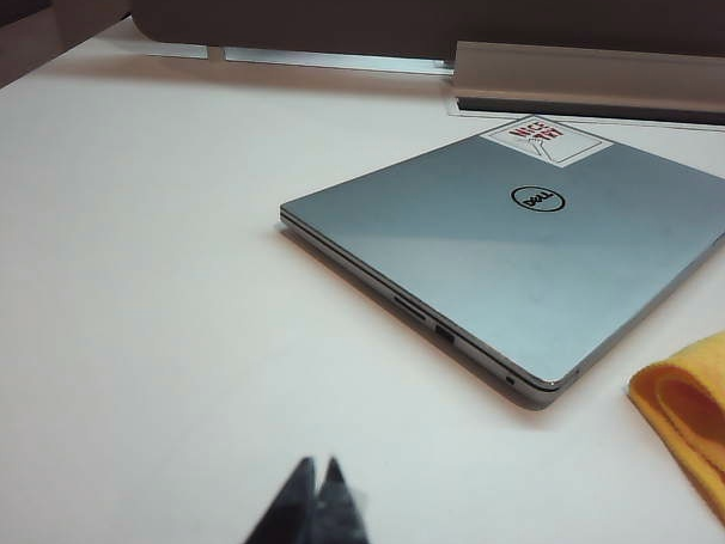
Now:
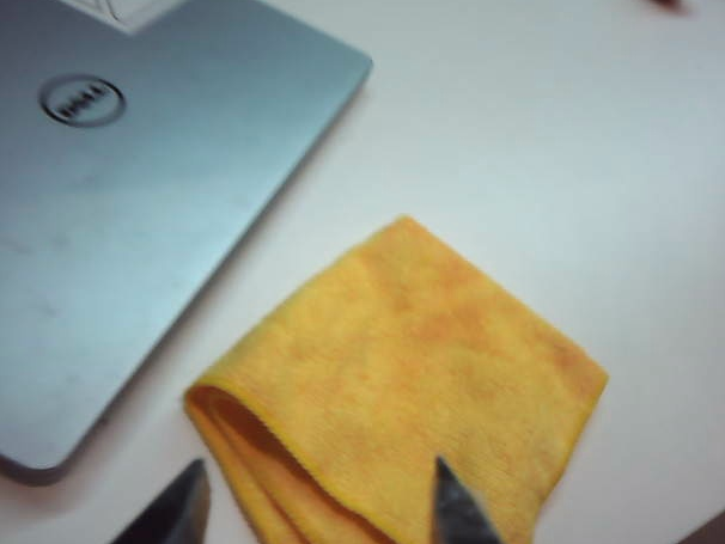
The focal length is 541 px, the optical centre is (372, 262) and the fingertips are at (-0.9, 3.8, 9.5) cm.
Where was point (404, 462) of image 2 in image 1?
out of view
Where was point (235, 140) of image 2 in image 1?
[652, 230]
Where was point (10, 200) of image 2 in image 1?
[499, 241]
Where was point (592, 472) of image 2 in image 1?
out of view
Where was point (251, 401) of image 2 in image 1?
[705, 379]
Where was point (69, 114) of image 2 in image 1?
[530, 204]
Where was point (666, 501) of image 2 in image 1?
out of view
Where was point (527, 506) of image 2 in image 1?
out of view
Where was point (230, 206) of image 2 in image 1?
[656, 265]
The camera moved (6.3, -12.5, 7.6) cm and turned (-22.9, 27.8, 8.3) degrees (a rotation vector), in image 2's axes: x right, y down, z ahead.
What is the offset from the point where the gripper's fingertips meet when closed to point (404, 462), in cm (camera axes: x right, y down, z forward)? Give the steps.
In image 1: out of view, so can't triangulate
Estimated depth: about 23.3 cm
Right of the camera = (x - centre x) * depth / focal length = (404 - 372) * 23.3 / 541 = 1.4 cm
Down from the camera = (y - centre y) * depth / focal length = (462 - 262) * 23.3 / 541 = 8.6 cm
Offset = (right, down, depth) - fingertips = (1.4, 8.6, 23.3) - (-0.9, 3.8, 9.5) = (2.3, 4.8, 13.8) cm
If I closed now, would that point be between the fingertips? no
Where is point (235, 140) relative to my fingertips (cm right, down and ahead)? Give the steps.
In image 1: (652, 230)
Lens distortion: small
Without the rotation = (652, 230) rotated by (22.9, -27.8, -8.3) degrees = (356, -13)
Shift in y = -13 - 140 = -153 px
Pixels from centre = -13 - 262 = -275 px
Depth = (focal length * move down - pixels from centre * move ahead) / shift = (541 * (-12.5) - (-275) * 7.6) / (-153) = (-6762.5 - (-2090)) / (-153) = -4672.5 / (-153) = 30.5 cm
Right of the camera = (x - centre x) * depth / focal length = (235 - 372) * 30.5 / 541 = -7.7 cm
Down from the camera = (y - centre y) * depth / focal length = (140 - 262) * 30.5 / 541 = -6.9 cm
Offset = (right, down, depth) - fingertips = (-7.7, -6.9, 30.5) - (-0.9, 3.8, 9.5) = (-6.8, -10.7, 21.0) cm
If I closed now, would that point be between the fingertips? no
